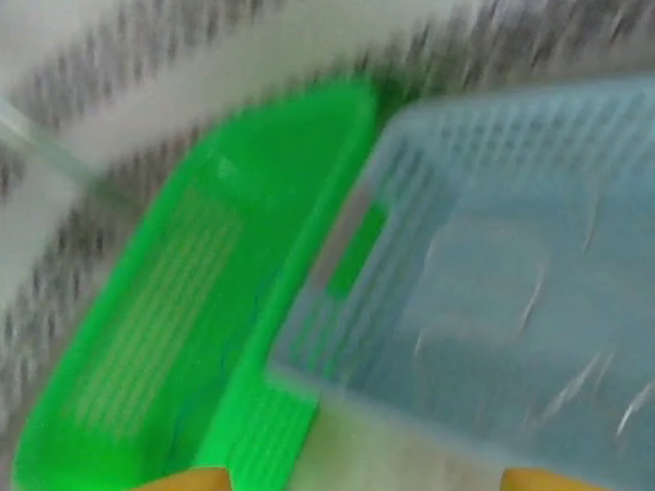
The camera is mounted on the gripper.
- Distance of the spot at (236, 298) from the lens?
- ~64.0 cm
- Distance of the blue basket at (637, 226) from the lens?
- ~38.7 cm
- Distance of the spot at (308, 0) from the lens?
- ~50.9 cm
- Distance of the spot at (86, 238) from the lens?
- ~85.3 cm
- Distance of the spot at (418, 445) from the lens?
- ~41.1 cm
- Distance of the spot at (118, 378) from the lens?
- ~60.4 cm
